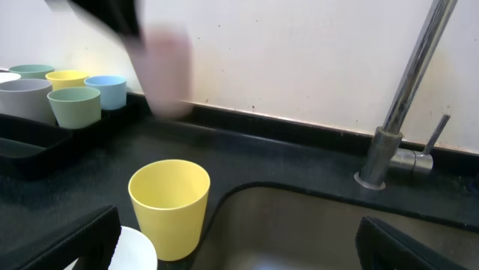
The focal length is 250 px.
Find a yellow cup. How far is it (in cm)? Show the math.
Position in the image: (168, 184)
Opposite edges: (161, 160), (189, 252)
Span in the image = sqrt((189 - 161)^2 + (252 - 160)^2) = 96 px
Real span: about 9.8 cm
Depth = focal length * real span / span in the image = 250 * 9.8 / 96 = 25.5 cm
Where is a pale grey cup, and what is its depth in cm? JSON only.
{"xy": [24, 100], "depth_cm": 39.6}
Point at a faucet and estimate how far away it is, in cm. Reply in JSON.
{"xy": [386, 156], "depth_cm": 36.4}
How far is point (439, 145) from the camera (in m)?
0.462
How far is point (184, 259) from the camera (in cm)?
24.9
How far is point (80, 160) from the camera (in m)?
0.385
